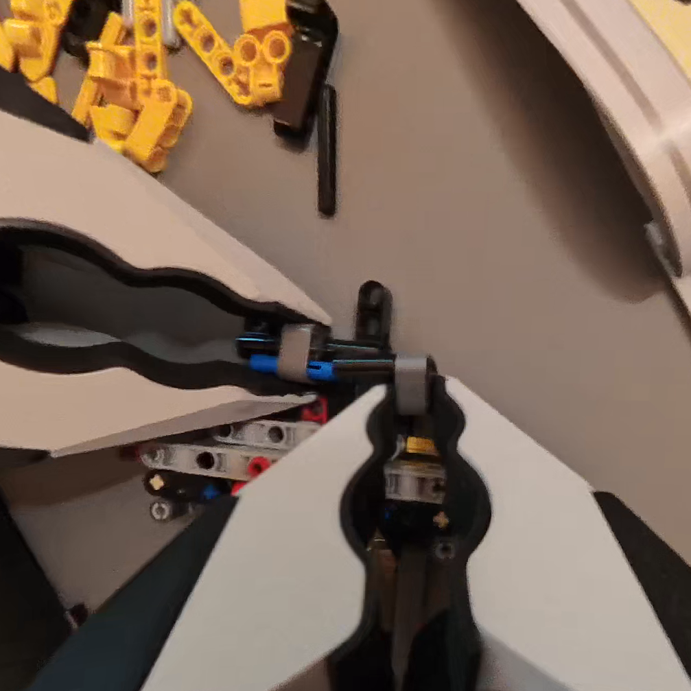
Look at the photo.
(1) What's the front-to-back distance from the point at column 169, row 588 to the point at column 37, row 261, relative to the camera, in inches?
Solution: 4.8
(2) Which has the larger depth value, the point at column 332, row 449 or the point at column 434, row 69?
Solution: point at column 434, row 69
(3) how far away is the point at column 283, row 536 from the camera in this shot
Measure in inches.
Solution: 3.3
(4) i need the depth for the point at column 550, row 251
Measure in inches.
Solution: 5.8
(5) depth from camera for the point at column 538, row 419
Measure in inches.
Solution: 5.8
